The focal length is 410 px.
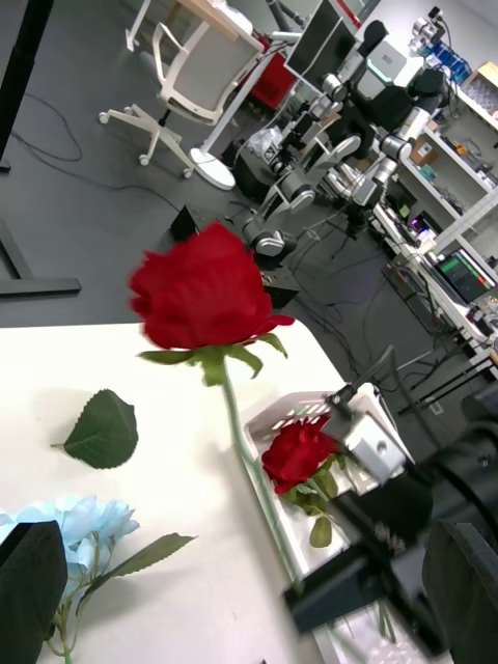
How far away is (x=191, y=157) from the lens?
3279 millimetres

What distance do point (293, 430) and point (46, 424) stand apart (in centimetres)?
30.3

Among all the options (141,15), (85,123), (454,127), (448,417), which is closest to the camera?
(85,123)

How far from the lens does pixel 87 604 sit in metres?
0.36

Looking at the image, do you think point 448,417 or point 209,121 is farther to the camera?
point 448,417

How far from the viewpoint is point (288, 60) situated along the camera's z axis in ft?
8.67

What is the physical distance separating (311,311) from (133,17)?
482.0 centimetres

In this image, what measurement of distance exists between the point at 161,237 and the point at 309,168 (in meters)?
0.91

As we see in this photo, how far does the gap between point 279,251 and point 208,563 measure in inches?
86.52

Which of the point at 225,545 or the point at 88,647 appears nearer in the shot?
the point at 88,647

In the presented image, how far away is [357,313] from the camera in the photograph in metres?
3.65

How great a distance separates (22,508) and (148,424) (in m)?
0.18

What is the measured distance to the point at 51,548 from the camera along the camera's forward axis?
99 mm

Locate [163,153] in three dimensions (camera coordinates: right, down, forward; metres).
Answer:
(-0.644, -1.389, 3.136)

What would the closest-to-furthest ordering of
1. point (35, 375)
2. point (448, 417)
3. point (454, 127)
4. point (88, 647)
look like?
point (88, 647)
point (35, 375)
point (448, 417)
point (454, 127)

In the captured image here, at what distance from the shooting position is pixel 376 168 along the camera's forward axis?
75.63 inches

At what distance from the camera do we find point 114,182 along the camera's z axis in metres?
2.41

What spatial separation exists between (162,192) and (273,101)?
13.158 feet

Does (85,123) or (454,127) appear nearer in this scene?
(85,123)

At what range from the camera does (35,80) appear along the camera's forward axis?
260.7cm

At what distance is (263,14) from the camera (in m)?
5.29

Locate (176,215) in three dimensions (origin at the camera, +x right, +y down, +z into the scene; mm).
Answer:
(-451, -759, 2635)

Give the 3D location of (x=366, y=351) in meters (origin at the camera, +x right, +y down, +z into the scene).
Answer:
(0.958, 0.152, 3.247)
